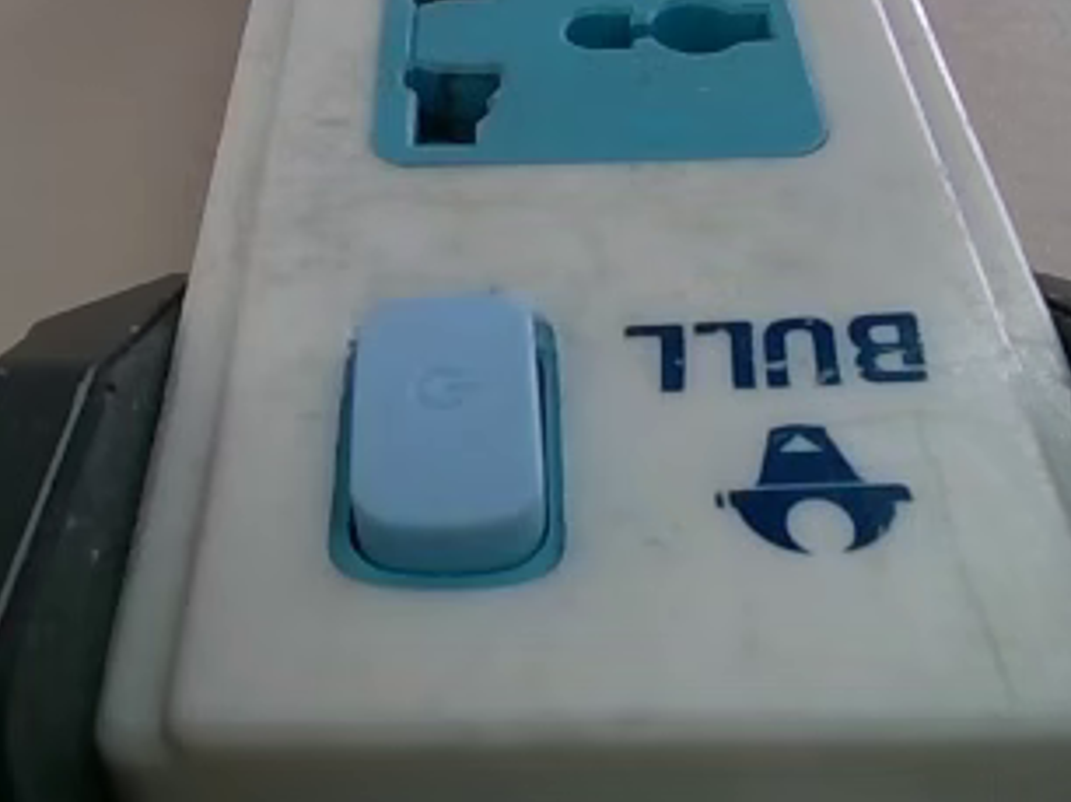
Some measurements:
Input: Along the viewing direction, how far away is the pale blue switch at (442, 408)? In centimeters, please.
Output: 7.5 cm
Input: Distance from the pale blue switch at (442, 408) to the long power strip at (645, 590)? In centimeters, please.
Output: 1.4 cm
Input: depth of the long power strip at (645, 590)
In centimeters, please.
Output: 7.1 cm
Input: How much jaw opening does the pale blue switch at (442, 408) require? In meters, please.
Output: 0.010 m
